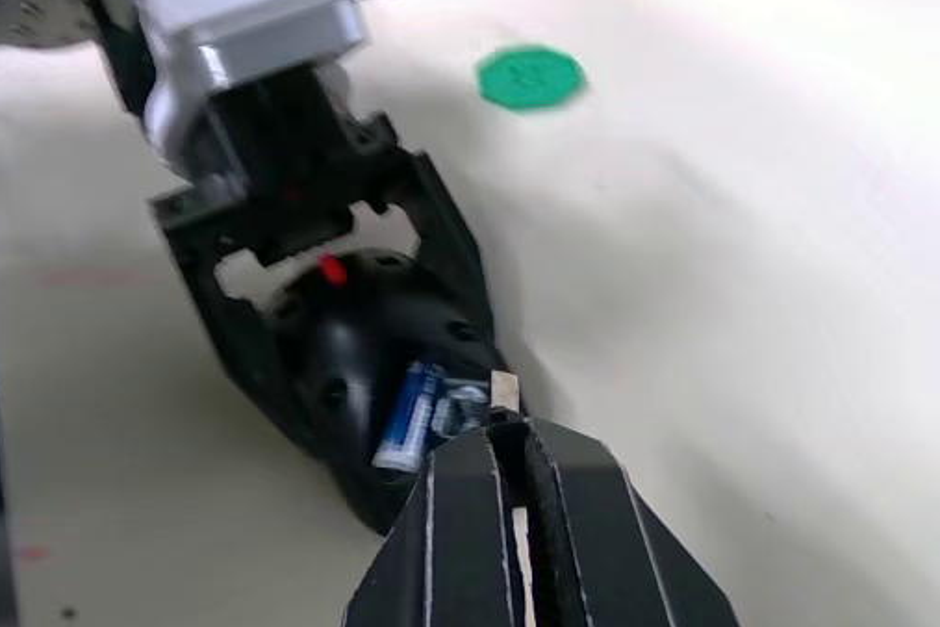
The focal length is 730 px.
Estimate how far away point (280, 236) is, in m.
0.226
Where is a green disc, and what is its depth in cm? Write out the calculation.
Pixel: (520, 78)
Opposite edges: (479, 77), (583, 77)
Size in the image = 583 - 479 = 104 px
Actual size ~ 4.7 cm
Depth = focal length * actual size / size in the image = 730 * 4.7 / 104 = 33.0 cm
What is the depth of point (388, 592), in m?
0.066
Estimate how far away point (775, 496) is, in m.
0.200
